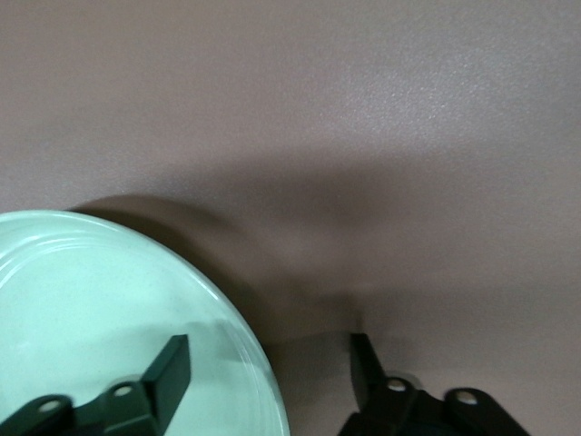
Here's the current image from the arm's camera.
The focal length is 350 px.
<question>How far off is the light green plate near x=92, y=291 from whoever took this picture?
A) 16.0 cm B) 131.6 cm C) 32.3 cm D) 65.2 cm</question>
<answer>A</answer>
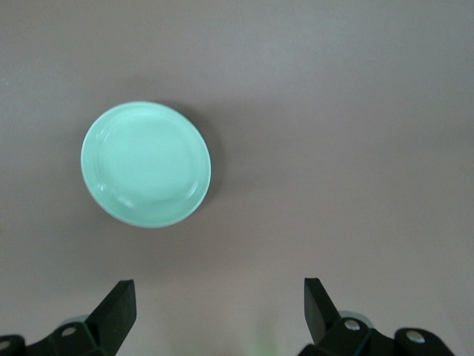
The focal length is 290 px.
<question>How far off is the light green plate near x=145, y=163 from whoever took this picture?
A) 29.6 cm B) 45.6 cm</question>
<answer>B</answer>
